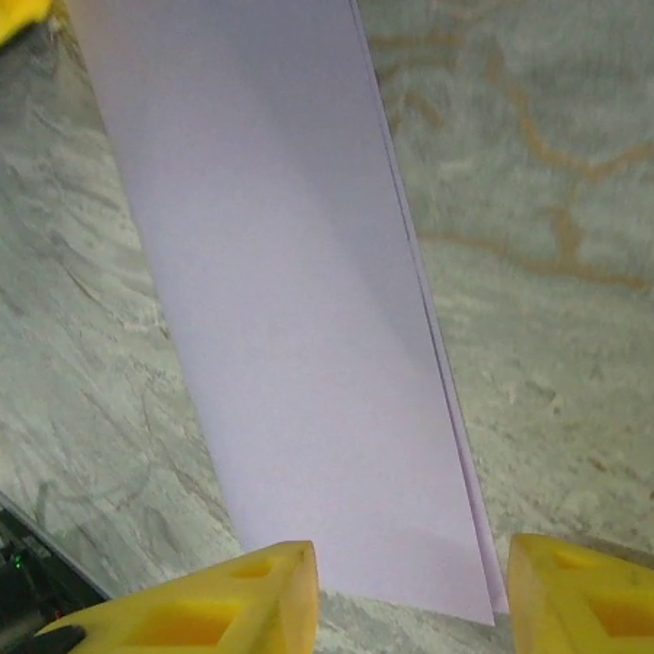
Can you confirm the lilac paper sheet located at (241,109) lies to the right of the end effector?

No

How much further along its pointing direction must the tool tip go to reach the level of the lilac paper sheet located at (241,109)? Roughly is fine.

That'd be 6 centimeters.

